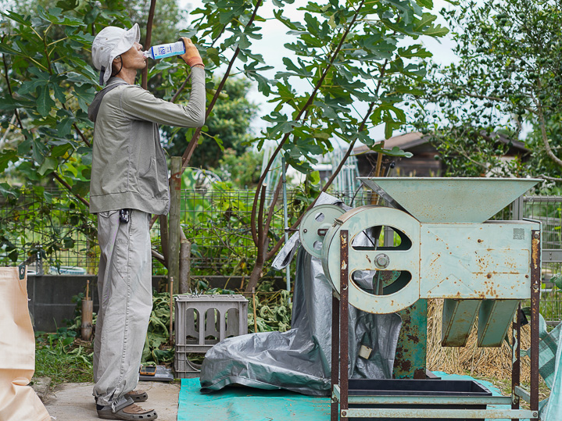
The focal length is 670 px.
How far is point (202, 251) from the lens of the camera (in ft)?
19.0

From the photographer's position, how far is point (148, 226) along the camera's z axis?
334 centimetres

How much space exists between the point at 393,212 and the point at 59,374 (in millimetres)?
2432

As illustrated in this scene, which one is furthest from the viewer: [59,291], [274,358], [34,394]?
[59,291]

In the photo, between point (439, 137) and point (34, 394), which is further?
point (439, 137)

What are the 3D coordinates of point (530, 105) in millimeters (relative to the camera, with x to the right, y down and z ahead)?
(2587, -1095, 7065)

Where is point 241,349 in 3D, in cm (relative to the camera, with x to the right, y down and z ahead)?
(-23, 82, 396)

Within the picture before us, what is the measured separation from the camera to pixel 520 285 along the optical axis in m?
3.00

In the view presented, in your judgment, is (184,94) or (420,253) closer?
(420,253)

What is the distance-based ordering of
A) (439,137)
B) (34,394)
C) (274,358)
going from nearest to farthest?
(34,394)
(274,358)
(439,137)

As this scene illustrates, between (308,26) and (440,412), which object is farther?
(308,26)

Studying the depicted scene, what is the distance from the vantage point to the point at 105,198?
3234mm

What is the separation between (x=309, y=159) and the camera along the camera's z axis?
4.87 m

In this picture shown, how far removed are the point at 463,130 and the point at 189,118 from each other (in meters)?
4.66

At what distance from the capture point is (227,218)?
585 cm

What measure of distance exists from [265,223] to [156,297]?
105 cm

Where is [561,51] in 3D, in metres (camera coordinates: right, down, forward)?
(2.51, -1.42, 6.11)

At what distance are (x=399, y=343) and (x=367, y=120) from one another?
1.92 metres

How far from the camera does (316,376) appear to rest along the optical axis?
3.81 meters

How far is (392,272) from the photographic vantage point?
12.3ft

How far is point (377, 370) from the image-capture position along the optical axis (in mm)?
3809

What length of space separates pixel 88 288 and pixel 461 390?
3234 mm

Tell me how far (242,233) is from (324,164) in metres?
3.87
